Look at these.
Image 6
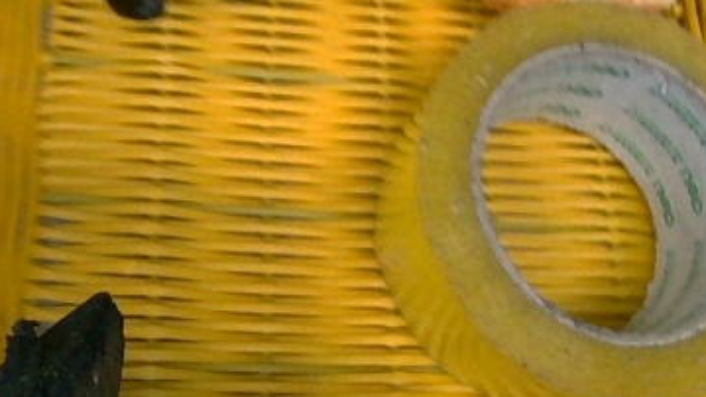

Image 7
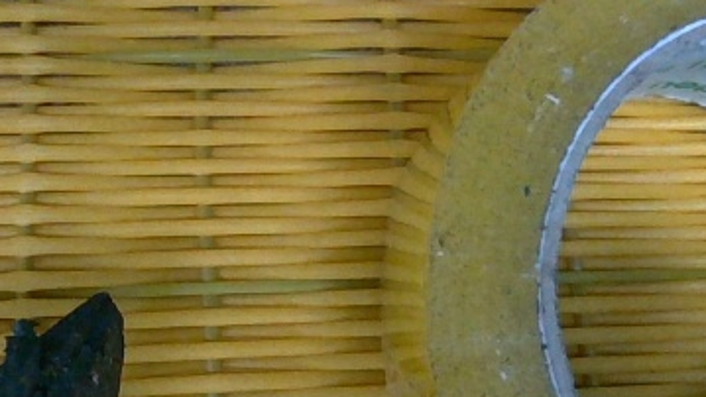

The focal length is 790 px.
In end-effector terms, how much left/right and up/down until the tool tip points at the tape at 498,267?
You'd go 0.006 meters right and 0.007 meters up.
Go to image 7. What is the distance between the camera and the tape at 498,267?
The depth is 0.100 meters.
